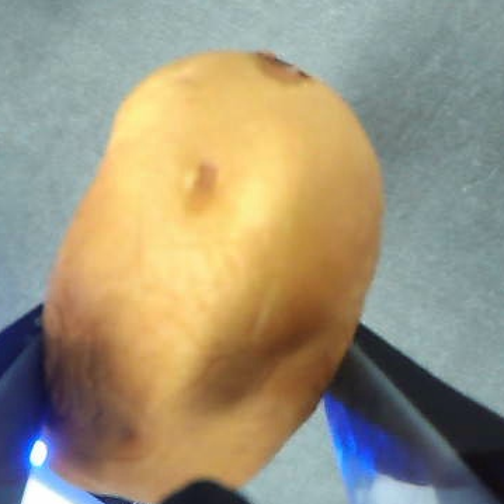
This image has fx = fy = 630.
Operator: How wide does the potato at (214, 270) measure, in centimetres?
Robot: Probably around 5 cm.
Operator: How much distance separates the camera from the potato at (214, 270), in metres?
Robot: Approximately 0.08 m.
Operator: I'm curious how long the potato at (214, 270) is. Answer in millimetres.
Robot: Maybe 74 mm.
